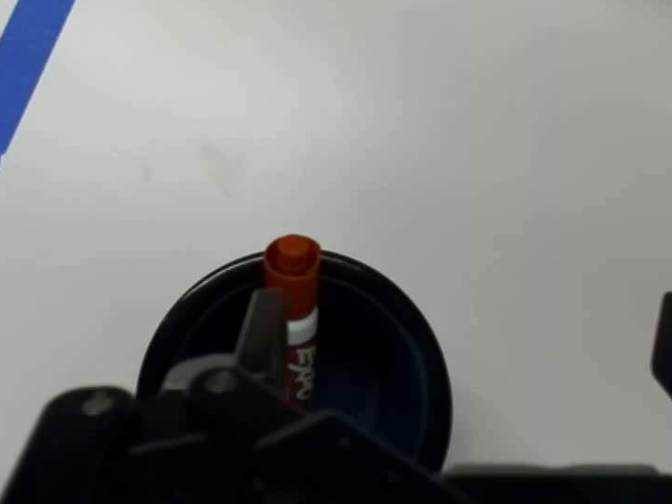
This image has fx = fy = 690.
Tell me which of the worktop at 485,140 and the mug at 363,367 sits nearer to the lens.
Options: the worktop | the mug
the mug
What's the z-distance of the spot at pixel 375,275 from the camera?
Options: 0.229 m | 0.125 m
0.229 m
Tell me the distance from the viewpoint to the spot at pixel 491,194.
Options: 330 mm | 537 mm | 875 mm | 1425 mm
330 mm
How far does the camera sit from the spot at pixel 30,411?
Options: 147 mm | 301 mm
301 mm
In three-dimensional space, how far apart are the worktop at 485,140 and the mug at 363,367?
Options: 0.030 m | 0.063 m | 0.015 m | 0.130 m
0.130 m
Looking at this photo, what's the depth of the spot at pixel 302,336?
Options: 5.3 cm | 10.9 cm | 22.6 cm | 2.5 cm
22.6 cm
